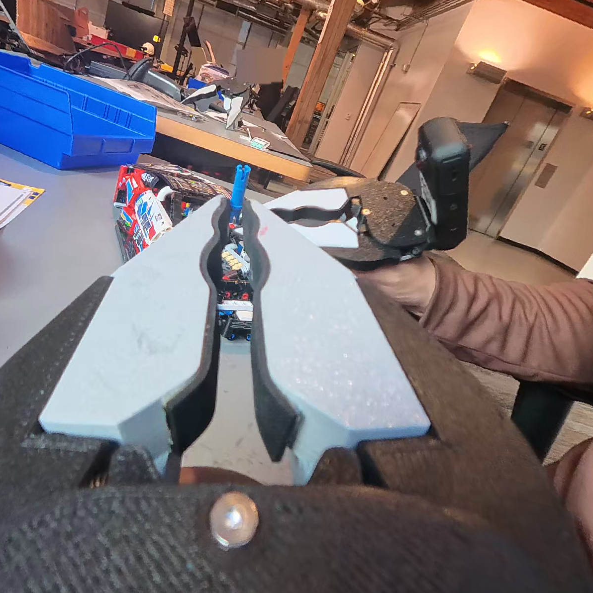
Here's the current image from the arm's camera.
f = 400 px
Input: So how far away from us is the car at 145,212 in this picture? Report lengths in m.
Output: 0.357 m
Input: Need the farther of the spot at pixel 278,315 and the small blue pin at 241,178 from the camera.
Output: The small blue pin at 241,178
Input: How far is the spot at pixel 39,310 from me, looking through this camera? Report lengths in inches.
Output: 9.4 in
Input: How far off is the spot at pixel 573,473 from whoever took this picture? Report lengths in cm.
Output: 32.9 cm
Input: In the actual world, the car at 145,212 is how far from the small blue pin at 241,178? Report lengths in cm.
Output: 25.4 cm
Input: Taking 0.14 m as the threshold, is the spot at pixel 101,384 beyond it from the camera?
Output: No
